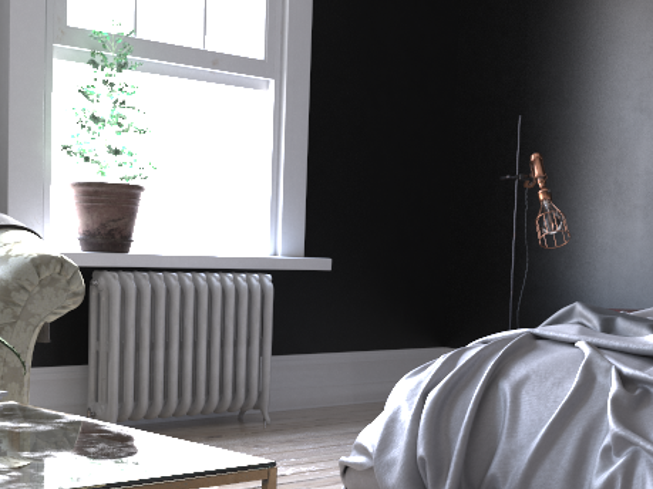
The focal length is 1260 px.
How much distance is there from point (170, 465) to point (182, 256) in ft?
13.4

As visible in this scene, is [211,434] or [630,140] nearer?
[211,434]

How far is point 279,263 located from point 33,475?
182 inches

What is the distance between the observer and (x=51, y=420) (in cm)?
318

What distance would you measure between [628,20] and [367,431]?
3619 millimetres

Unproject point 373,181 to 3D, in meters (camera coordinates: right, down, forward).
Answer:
(0.30, -0.39, 7.96)

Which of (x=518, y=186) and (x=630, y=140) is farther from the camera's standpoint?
(x=518, y=186)

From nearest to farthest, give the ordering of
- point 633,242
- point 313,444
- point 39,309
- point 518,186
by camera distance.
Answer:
point 39,309
point 313,444
point 633,242
point 518,186

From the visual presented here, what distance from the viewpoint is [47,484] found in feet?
7.87

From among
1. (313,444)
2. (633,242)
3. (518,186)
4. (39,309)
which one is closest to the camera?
(39,309)

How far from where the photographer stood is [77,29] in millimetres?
6433

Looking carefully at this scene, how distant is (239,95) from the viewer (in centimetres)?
763

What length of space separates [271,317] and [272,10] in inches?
67.8

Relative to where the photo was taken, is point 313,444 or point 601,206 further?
point 601,206

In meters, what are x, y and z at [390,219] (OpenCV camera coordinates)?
(0.41, -0.16, 8.07)

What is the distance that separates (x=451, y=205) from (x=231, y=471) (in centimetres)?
596

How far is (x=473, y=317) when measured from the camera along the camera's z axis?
8.27 metres

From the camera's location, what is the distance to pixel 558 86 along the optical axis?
25.6ft

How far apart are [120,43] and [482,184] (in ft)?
8.81

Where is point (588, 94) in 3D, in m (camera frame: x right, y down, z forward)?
(1.59, -0.91, 7.63)

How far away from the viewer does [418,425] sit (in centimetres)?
458

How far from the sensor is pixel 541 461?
4.23 metres

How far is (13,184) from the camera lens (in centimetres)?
619
